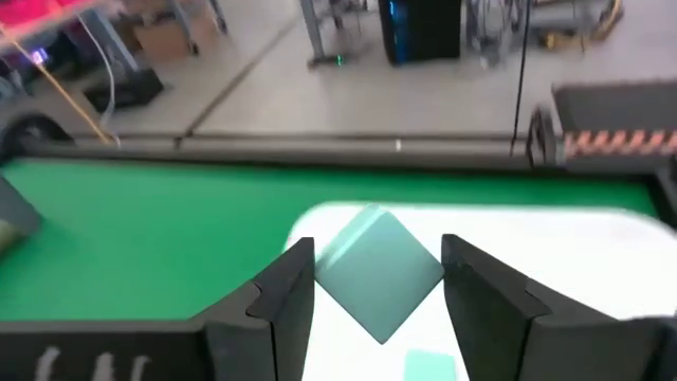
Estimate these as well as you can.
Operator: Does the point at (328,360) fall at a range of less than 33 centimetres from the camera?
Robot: yes
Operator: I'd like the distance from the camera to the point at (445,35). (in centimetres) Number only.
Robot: 207.5
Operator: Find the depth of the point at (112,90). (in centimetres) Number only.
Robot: 239.0
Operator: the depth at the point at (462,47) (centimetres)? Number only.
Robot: 223.7
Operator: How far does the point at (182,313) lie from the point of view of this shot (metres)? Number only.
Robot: 0.276
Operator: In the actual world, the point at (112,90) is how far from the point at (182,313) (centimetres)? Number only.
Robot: 270.5
